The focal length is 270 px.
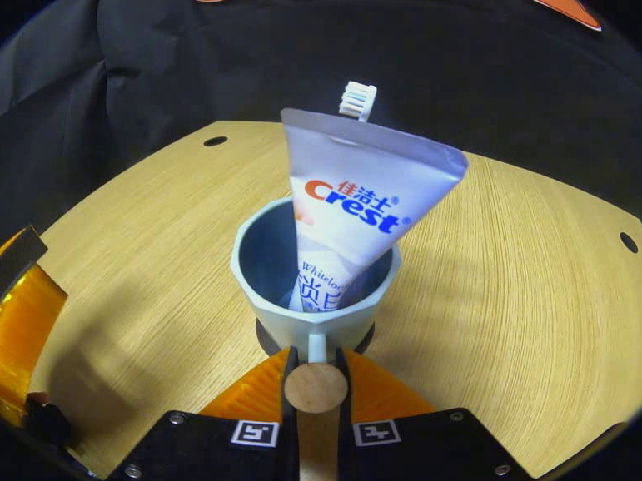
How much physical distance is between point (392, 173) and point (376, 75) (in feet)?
1.228

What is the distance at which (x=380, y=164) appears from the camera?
0.077m

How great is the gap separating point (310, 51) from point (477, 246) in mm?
406

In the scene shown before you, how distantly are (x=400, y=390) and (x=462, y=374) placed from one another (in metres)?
0.128

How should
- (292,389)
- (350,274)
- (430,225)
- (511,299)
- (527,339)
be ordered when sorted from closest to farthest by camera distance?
1. (292,389)
2. (350,274)
3. (527,339)
4. (511,299)
5. (430,225)

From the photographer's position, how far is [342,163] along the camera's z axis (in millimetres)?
81

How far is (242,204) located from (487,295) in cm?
32.4

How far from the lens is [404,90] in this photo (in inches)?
13.30

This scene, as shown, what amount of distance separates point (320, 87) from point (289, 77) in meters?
0.061

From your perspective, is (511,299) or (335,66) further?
(335,66)

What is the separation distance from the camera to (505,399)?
0.455 feet

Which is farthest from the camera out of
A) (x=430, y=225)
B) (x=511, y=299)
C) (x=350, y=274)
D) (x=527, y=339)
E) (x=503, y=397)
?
(x=430, y=225)

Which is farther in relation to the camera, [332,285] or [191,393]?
[191,393]

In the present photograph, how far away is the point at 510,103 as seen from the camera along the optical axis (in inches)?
10.62

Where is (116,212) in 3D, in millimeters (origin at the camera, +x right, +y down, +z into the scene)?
(-345, -54, 353)

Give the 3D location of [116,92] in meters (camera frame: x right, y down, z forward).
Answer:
(-0.549, -0.457, 0.448)

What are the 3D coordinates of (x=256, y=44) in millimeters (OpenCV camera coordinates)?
(-107, -385, 331)

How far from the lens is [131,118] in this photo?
533 millimetres

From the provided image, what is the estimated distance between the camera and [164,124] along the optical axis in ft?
1.920

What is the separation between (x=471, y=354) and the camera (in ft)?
0.589

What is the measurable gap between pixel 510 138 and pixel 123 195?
0.690m

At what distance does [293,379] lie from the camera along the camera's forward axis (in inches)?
3.56
